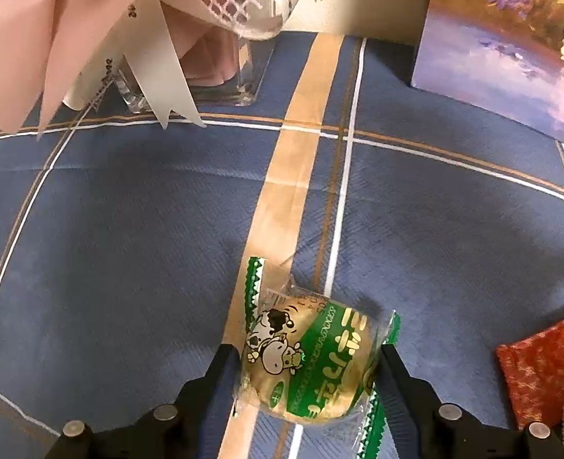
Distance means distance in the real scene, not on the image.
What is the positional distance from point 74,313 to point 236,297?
0.335ft

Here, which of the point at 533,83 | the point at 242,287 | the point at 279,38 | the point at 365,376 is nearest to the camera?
the point at 365,376

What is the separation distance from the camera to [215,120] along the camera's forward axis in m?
0.216

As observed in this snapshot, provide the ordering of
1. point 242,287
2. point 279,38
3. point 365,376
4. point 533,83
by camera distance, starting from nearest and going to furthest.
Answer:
point 365,376, point 242,287, point 533,83, point 279,38

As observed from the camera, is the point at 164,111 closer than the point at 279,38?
Yes

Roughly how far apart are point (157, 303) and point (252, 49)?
7.75 inches

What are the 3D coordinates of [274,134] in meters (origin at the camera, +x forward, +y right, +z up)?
(0.205, -0.006, 0.063)

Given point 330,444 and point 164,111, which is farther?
point 164,111

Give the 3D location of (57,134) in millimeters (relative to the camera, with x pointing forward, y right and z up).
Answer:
(236, -212, 97)

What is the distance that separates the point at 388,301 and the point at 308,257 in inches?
1.84

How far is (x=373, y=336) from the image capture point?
0.378 ft

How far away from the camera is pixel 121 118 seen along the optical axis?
0.758ft

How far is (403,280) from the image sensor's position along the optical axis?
0.153 m

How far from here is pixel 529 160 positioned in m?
0.191

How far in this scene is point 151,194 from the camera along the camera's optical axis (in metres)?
0.189

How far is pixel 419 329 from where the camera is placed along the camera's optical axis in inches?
5.52

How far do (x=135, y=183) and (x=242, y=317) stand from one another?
0.384 ft

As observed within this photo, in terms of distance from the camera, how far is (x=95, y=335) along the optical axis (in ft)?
0.485

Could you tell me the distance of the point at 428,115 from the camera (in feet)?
0.694

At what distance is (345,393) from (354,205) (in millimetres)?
105

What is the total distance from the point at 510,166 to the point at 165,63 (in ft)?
0.773

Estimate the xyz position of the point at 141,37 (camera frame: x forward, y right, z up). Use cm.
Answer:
(12.8, -7.1, 9.9)

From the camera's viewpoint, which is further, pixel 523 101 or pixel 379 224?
pixel 523 101
